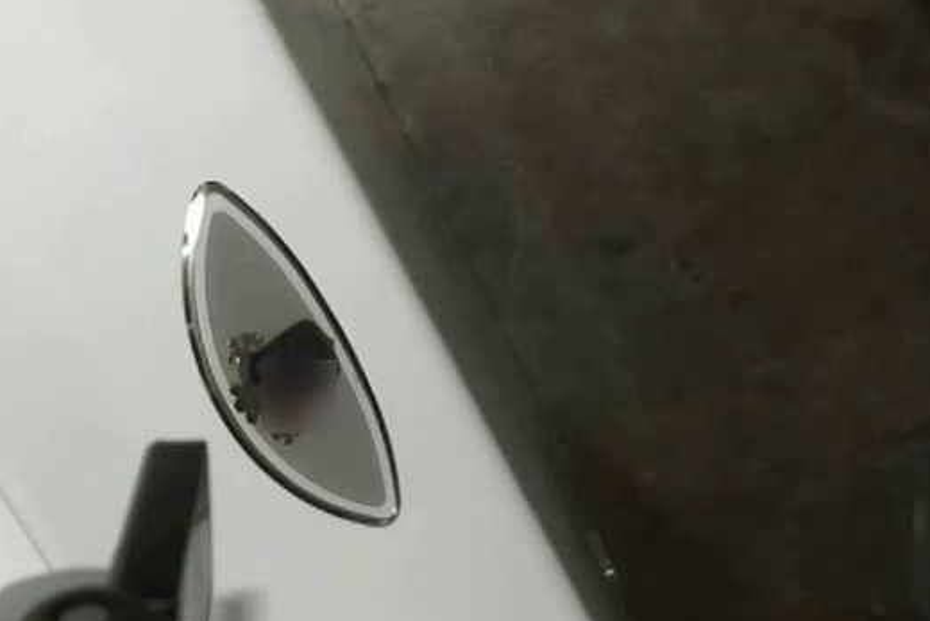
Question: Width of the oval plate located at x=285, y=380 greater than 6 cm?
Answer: No

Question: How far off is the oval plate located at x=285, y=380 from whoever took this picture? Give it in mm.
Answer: 318 mm from the camera.

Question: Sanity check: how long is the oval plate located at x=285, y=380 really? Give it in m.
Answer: I'd guess 0.090 m.

